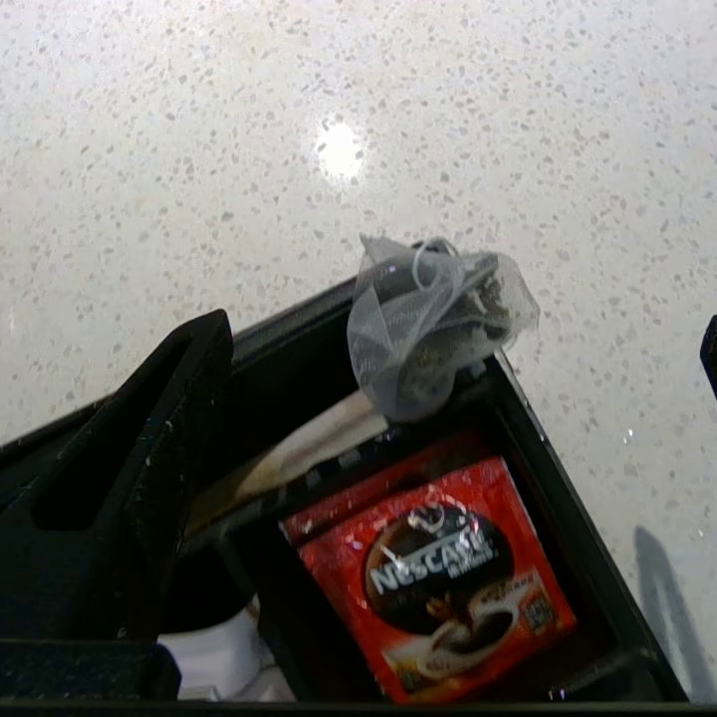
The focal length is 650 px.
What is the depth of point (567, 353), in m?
0.25
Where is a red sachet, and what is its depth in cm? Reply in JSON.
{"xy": [429, 569], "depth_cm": 18.0}
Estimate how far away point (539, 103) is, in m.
0.28
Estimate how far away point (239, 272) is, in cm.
27.1
